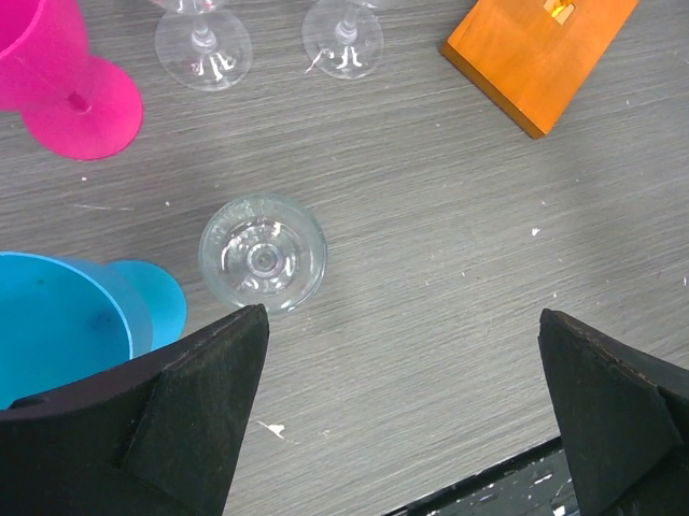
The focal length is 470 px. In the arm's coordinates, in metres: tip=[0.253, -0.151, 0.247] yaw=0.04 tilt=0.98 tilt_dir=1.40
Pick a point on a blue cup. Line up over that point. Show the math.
Blue cup: pixel (85, 316)
Going straight down, the gripper lands at: (318, 303)
Gap right in the picture ≈ -0.143 m
Gap up in the picture ≈ -0.006 m
Picture right, in the arm's axes = (cos(yaw), sin(yaw)) = (cos(0.04), sin(0.04)) = (0.999, 0.040)
Picture up, in the arm's axes = (-sin(yaw), cos(yaw)) = (-0.040, 0.999)
Move = gap right × picture right + gap up × picture up = -0.143 × (0.999, 0.040) + (-0.006) × (-0.040, 0.999) = (-0.143, -0.012) m
New position = tip + move = (0.253, -0.151) + (-0.143, -0.012) = (0.110, -0.163) m
Length of the move = √((-0.143)² + (-0.012)²) = 0.144 m
Already lined up (within 0.02 m)? 0.144 ≥ 0.02, so no
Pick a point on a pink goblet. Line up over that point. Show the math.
Pink goblet: pixel (28, 70)
Going straight down, the gripper lands at: (318, 303)
Gap right in the picture ≈ -0.138 m
Gap up in the picture ≈ 0.100 m
Picture right, in the arm's axes = (cos(yaw), sin(yaw)) = (cos(0.04), sin(0.04)) = (0.999, 0.040)
Picture up, in the arm's axes = (-sin(yaw), cos(yaw)) = (-0.040, 0.999)
Move = gap right × picture right + gap up × picture up = -0.138 × (0.999, 0.040) + 0.100 × (-0.040, 0.999) = (-0.142, 0.094) m
New position = tip + move = (0.253, -0.151) + (-0.142, 0.094) = (0.111, -0.057) m
Length of the move = √((-0.142)² + 0.094²) = 0.170 m
Already lined up (within 0.02 m)? 0.170 ≥ 0.02, so no
